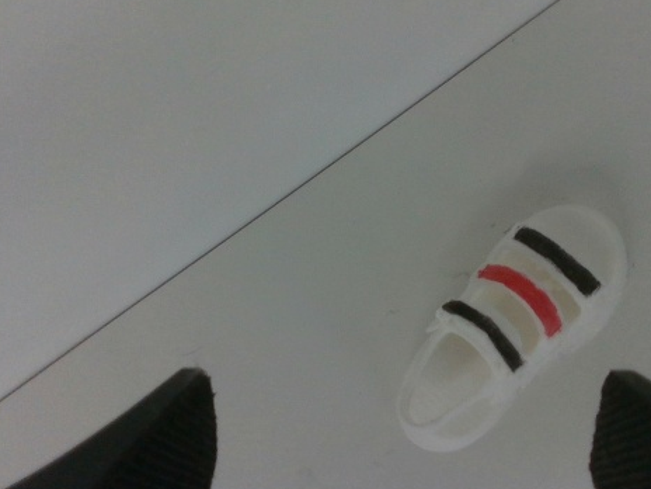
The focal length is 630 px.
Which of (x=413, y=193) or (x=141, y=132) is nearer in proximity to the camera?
(x=141, y=132)

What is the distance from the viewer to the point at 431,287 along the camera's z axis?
1.088 feet

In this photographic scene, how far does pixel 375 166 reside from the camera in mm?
358

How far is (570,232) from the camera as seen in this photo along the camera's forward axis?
290 millimetres

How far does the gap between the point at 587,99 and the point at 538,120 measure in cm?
2.5

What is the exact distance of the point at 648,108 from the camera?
0.968 ft

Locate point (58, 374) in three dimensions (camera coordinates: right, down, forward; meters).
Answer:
(-0.170, 0.083, 0.419)

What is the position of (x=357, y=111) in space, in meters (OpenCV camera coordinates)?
(0.017, -0.070, 0.337)

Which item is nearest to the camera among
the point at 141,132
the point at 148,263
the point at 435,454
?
the point at 141,132

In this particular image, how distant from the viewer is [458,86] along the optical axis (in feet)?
1.124

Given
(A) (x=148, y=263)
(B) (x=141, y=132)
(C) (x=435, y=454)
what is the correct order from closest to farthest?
(B) (x=141, y=132)
(C) (x=435, y=454)
(A) (x=148, y=263)

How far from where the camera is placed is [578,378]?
28.8 cm

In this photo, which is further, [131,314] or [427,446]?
[131,314]

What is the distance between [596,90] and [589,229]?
0.073 m

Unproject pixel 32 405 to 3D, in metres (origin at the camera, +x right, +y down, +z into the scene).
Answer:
(-0.187, 0.103, 0.423)

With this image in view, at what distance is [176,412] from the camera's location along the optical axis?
0.322 ft

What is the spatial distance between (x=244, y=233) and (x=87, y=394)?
141mm

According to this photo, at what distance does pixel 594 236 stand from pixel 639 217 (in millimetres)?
25

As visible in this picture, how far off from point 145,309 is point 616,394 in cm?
33.6

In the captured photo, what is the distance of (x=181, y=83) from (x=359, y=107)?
10.4cm

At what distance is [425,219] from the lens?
33.8cm

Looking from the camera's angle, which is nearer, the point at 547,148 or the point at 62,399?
the point at 547,148

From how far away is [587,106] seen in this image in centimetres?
30.9
